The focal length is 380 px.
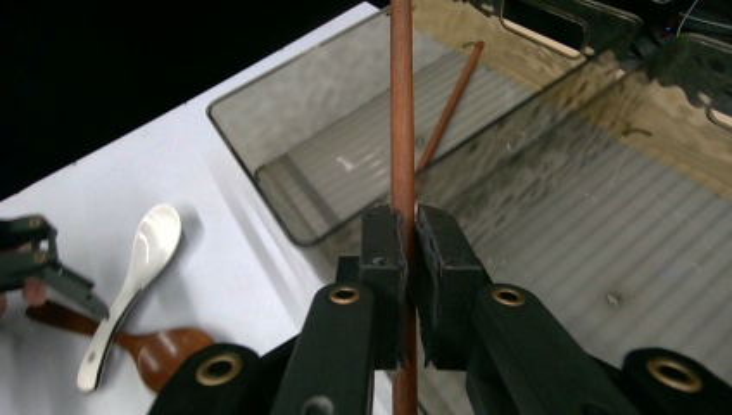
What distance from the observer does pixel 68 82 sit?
0.553 meters

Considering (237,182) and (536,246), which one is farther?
(237,182)

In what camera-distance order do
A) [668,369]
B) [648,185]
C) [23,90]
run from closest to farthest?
1. [668,369]
2. [648,185]
3. [23,90]

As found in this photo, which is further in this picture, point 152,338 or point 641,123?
point 641,123

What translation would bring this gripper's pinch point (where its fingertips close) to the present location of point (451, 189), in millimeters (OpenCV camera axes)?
(43, -18, 116)

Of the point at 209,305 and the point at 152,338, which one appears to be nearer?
the point at 152,338

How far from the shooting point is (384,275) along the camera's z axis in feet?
0.238

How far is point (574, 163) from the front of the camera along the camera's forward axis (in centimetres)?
26.0

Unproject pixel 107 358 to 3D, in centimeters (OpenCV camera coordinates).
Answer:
(-17.8, 10.4, 25.7)

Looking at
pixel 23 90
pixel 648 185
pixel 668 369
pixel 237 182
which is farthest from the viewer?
pixel 23 90

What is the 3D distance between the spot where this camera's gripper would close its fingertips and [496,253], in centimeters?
15.6

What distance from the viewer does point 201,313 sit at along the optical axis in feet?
0.864

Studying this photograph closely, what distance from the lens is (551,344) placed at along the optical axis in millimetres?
56

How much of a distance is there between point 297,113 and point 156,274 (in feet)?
0.552

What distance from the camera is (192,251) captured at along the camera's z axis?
29.6cm

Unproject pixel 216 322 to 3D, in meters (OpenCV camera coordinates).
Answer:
(-0.103, 0.079, 0.258)

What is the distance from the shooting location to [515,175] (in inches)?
8.41

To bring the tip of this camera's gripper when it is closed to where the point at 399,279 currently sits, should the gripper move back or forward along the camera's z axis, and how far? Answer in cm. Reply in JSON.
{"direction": "back", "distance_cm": 3.9}

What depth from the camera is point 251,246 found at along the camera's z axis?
11.36 inches

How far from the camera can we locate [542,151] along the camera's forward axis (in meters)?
0.215

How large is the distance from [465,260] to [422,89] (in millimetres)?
303

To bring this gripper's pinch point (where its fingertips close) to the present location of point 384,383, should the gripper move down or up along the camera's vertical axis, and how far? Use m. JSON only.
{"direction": "down", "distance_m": 0.093}

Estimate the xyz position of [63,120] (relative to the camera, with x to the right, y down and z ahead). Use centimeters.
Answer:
(-46.6, -13.4, 57.3)

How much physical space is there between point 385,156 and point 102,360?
24.6 centimetres

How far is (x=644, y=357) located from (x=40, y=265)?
27.2 centimetres

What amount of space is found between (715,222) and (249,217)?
0.319 meters

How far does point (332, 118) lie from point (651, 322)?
0.898 feet
